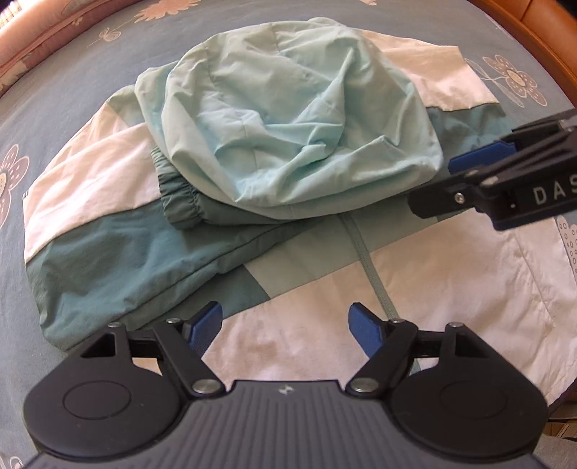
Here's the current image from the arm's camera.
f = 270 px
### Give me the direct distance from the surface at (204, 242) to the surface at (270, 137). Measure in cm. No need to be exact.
roughly 9 centimeters

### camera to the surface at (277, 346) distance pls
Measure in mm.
176 millimeters, roughly.

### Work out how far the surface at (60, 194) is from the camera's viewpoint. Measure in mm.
About 195 millimeters.

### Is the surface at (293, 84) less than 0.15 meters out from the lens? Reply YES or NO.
NO

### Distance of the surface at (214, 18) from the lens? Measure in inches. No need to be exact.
Roughly 13 inches from the viewpoint.

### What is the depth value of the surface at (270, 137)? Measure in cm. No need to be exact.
17 centimeters.

